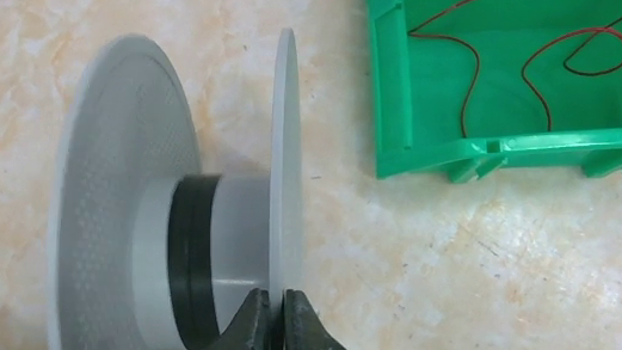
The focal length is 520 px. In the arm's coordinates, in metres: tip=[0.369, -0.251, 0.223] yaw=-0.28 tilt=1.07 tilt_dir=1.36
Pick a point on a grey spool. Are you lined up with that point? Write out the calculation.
Grey spool: at (110, 227)
Where the gripper would land, going straight down: (312, 325)
Error right in the picture ≈ -0.056 m
Error up in the picture ≈ 0.025 m
Picture right, in the arm's axes = (cos(yaw), sin(yaw)) = (cos(-0.28), sin(-0.28)) = (0.961, -0.276)
Picture up, in the arm's axes = (-sin(yaw), cos(yaw)) = (0.276, 0.961)
Move = error right · picture right + error up · picture up = -0.056 · (0.961, -0.276) + 0.025 · (0.276, 0.961) = (-0.047, 0.039) m
New position = tip + move = (0.369, -0.251) + (-0.047, 0.039) = (0.322, -0.212) m
Distance to move = √((-0.047)² + 0.039²) = 0.061 m
Lined up (within 0.02 m)? 0.061 ≥ 0.02, so no
